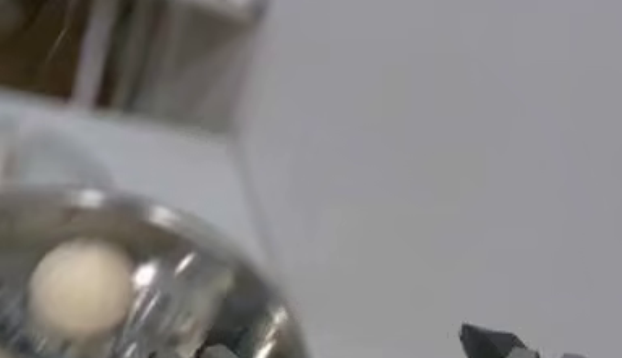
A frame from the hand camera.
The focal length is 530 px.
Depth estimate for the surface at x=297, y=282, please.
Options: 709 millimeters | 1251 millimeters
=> 709 millimeters
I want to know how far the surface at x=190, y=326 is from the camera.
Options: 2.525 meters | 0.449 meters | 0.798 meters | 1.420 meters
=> 0.449 meters
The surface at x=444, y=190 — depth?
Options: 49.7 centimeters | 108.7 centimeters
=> 49.7 centimeters
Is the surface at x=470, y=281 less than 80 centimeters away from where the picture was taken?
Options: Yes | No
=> Yes
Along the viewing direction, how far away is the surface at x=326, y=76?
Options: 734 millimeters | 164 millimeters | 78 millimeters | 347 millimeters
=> 734 millimeters
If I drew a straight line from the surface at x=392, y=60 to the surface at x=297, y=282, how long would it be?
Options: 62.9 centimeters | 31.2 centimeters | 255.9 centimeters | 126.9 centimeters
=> 31.2 centimeters
